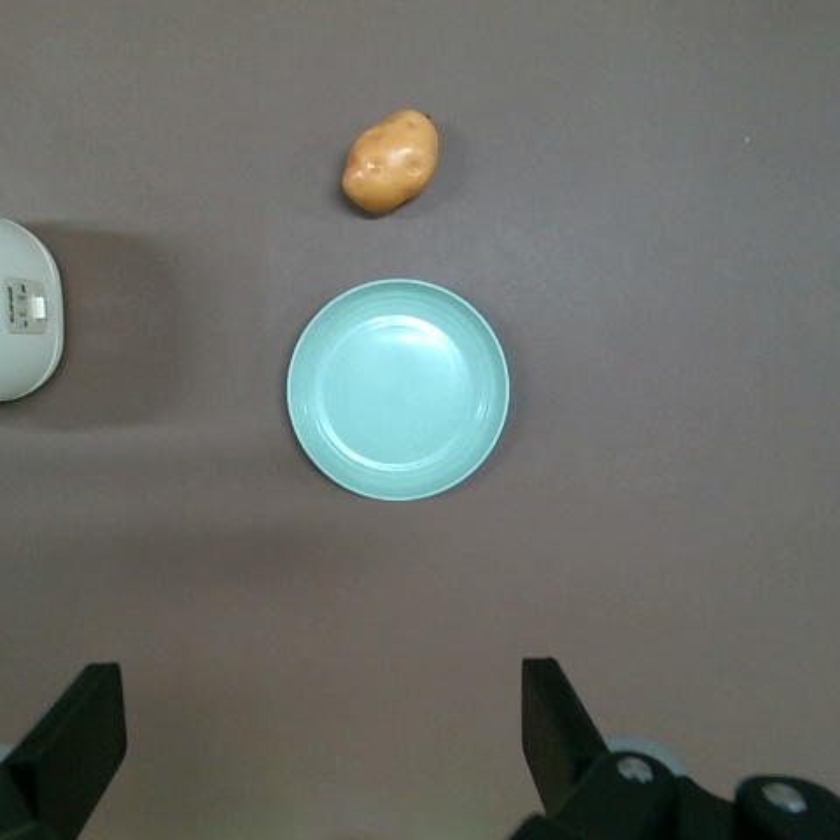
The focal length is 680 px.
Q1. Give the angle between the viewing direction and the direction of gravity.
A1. 8°

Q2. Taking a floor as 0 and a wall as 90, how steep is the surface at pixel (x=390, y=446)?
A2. 1°

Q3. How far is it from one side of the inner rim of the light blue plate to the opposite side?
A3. 18.4 cm

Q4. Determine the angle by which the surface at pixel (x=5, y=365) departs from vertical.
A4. 3°

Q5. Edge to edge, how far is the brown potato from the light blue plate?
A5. 5.9 cm

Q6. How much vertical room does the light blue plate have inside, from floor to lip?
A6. 1.4 cm

